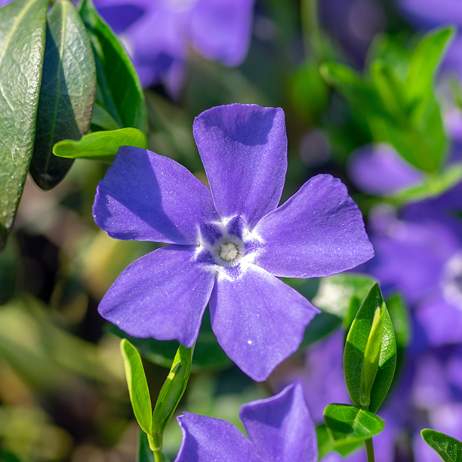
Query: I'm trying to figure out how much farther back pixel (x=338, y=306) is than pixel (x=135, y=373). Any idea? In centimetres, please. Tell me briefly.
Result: 2.7 centimetres, approximately.
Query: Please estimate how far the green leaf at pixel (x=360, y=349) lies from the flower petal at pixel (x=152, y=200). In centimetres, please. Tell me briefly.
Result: About 2.8 centimetres, straight-line.
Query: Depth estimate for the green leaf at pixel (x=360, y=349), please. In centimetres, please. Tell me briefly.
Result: About 8.6 centimetres.
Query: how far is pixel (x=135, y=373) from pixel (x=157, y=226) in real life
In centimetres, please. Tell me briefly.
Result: roughly 1.7 centimetres
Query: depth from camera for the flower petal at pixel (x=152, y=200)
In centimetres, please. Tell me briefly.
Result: Maybe 9.0 centimetres.
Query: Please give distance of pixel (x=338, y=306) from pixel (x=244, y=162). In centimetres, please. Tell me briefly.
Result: Close to 3.0 centimetres.
